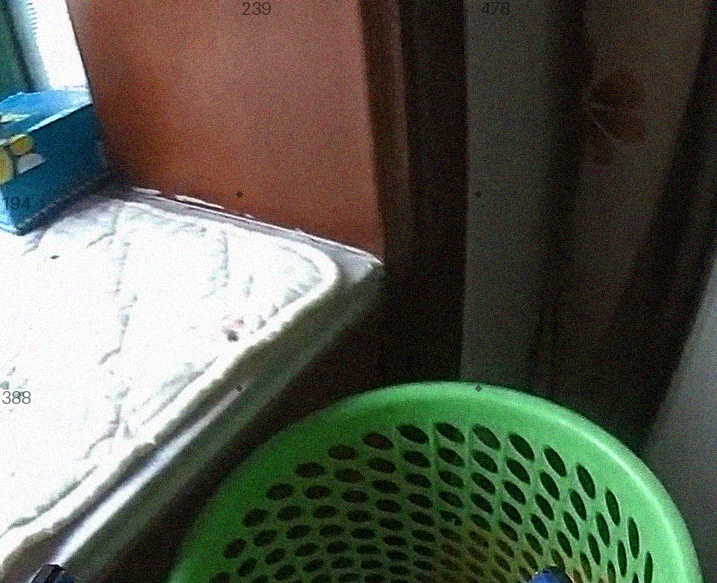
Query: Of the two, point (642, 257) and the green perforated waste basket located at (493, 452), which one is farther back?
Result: Point (642, 257)
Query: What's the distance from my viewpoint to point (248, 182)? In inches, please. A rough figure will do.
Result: ~17 inches
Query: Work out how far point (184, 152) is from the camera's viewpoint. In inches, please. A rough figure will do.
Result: ~18 inches
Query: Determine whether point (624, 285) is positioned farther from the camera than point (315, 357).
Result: Yes
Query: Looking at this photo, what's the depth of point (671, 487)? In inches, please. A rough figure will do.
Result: ~25 inches
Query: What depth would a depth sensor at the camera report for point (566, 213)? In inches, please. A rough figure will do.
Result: ~26 inches
